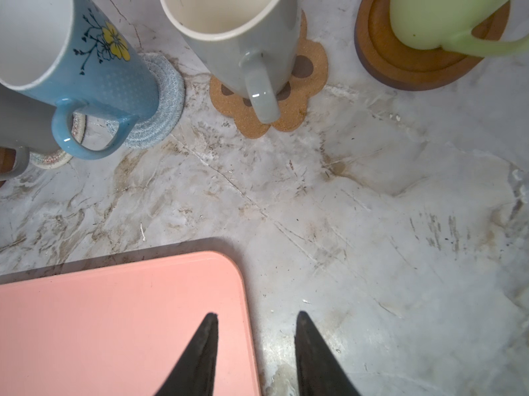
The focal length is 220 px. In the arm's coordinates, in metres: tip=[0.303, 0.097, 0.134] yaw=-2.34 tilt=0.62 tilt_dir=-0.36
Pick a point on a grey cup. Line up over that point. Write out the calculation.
Grey cup: at (245, 42)
Spot straight below the gripper: (289, 266)
Offset right in the image ≈ -0.008 m
Offset up in the image ≈ 0.131 m
Image right, in the arm's axes = (cos(yaw), sin(yaw)) = (cos(-2.34), sin(-2.34)) = (-0.696, -0.718)
Image up, in the arm's axes = (-sin(yaw), cos(yaw)) = (0.718, -0.696)
Move = offset right × image right + offset up × image up = -0.008 × (-0.696, -0.718) + 0.131 × (0.718, -0.696) = (0.100, -0.085) m
New position = tip + move = (0.303, 0.097) + (0.100, -0.085) = (0.403, 0.012) m
Distance to move = √(0.100² + (-0.085)²) = 0.131 m
Lined up before moving (within 0.02 m)? 0.131 ≥ 0.02, so no
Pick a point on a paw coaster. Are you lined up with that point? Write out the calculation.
Paw coaster: at (317, 58)
Spot straight below the gripper: (289, 266)
Offset right in the image ≈ 0.031 m
Offset up in the image ≈ 0.181 m
Image right, in the arm's axes = (cos(yaw), sin(yaw)) = (cos(-2.34), sin(-2.34)) = (-0.696, -0.718)
Image up, in the arm's axes = (-sin(yaw), cos(yaw)) = (0.718, -0.696)
Move = offset right × image right + offset up × image up = 0.031 × (-0.696, -0.718) + 0.181 × (0.718, -0.696) = (0.108, -0.148) m
New position = tip + move = (0.303, 0.097) + (0.108, -0.148) = (0.411, -0.051) m
Distance to move = √(0.108² + (-0.148)²) = 0.183 m
Lined up (within 0.02 m)? 0.183 ≥ 0.02, so no
